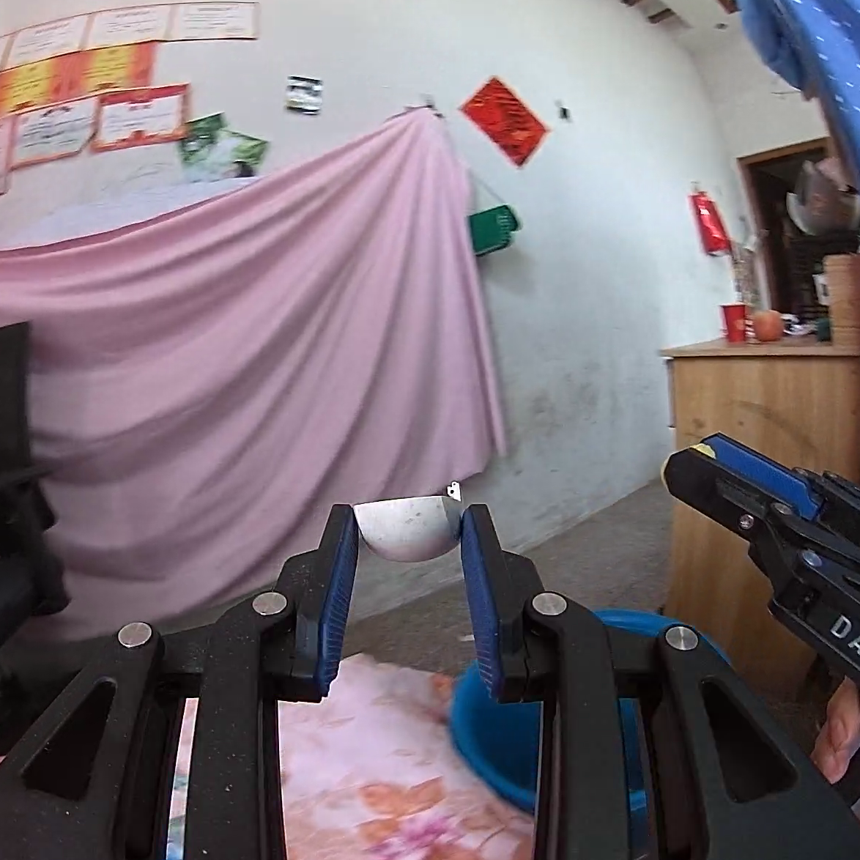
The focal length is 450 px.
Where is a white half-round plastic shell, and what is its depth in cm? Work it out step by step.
Location: (403, 529)
Edge pixels: (407, 498), (421, 562)
Span in the image = sqrt((421 - 407)^2 + (562 - 498)^2) = 66 px
True span ≈ 1.8 cm
Depth = focal length * true span / span in the image = 450 * 1.8 / 66 = 12.3 cm
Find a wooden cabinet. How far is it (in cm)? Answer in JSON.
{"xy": [762, 438], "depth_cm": 57.4}
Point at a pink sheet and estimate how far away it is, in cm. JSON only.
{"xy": [198, 365], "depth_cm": 95.2}
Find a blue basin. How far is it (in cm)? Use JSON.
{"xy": [491, 731], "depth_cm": 35.7}
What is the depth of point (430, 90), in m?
1.261
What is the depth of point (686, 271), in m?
2.008
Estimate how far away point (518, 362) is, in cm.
144.1
